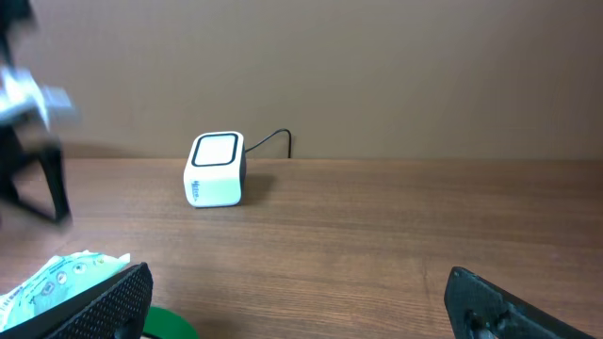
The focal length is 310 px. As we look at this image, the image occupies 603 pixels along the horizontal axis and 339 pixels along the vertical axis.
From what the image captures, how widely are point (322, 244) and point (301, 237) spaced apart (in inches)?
1.21

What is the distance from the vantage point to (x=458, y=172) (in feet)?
1.785

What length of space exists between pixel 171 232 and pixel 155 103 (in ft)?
1.091

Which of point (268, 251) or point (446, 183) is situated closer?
point (268, 251)

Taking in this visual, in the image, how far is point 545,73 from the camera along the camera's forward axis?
0.503m

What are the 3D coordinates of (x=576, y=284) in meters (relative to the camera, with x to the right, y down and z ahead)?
(0.285, 0.119, 0.311)

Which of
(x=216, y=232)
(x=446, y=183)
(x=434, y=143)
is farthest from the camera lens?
(x=434, y=143)

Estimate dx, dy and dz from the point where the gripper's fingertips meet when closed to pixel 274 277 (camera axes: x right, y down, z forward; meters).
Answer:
(-0.027, 0.089, 0.254)

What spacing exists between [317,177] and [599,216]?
405mm

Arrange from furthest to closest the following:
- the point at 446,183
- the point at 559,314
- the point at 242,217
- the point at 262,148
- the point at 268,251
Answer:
the point at 262,148, the point at 446,183, the point at 242,217, the point at 268,251, the point at 559,314

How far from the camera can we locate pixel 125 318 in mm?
82

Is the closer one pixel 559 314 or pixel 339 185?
pixel 559 314

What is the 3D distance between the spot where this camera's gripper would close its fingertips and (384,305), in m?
0.249

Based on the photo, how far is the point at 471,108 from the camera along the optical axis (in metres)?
0.547

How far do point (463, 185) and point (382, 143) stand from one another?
0.551ft

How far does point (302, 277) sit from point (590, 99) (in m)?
0.566

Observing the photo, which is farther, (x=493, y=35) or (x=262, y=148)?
(x=262, y=148)

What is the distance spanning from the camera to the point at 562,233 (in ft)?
1.256

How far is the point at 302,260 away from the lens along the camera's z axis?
1.218ft

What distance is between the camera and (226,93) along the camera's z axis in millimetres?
611

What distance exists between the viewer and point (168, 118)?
659mm

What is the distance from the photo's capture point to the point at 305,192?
519 millimetres

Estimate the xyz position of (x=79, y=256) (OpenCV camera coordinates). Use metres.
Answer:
(-0.241, 0.097, 0.334)

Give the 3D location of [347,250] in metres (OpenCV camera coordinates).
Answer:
(0.060, 0.102, 0.380)

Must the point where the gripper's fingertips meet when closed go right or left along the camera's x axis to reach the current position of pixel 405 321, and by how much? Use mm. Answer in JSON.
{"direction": "right", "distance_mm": 101}

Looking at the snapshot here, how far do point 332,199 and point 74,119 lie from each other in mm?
629

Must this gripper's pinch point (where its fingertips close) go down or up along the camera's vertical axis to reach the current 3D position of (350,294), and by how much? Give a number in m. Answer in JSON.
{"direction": "down", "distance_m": 0.097}
